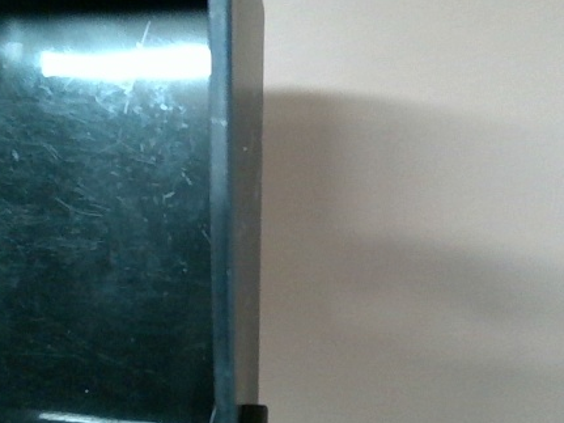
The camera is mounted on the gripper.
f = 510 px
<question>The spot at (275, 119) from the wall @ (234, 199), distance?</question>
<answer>about 203 millimetres</answer>
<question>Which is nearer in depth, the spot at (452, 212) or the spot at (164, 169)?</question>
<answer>the spot at (164, 169)</answer>
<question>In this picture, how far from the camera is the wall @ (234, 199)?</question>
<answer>about 110 millimetres</answer>
